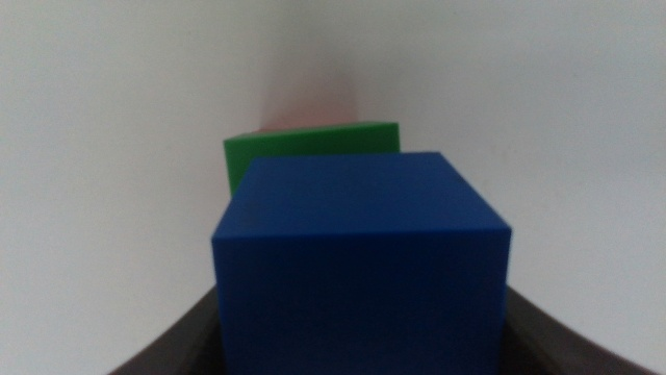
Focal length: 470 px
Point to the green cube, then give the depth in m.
x=313, y=147, 0.15 metres
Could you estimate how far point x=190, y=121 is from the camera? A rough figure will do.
0.23 metres
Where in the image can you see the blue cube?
x=359, y=261
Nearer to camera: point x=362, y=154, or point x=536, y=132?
point x=362, y=154
